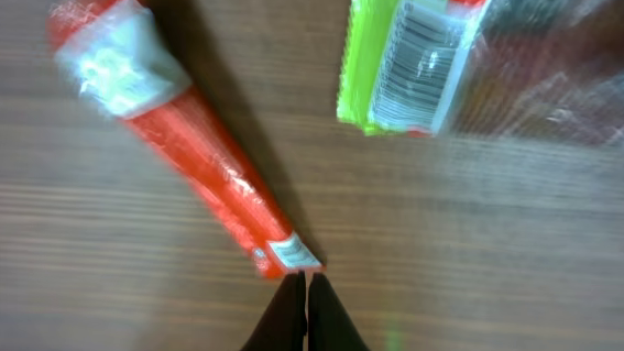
### Suppose the green packet at pixel column 420, row 1 is to be moved into the red-orange snack packet at pixel column 129, row 75's column of the photo. Is the needed shift toward the right?
a. no b. yes
a

### If y counts upward from the bottom of the image, does min(y of the red-orange snack packet at pixel column 129, row 75, y of the green packet at pixel column 420, row 1) equal the y of the red-orange snack packet at pixel column 129, row 75?
a. yes b. no
a

### Turn this photo upside down. Is the red-orange snack packet at pixel column 129, row 75 then to the left or right of the gripper?
a. left b. right
b

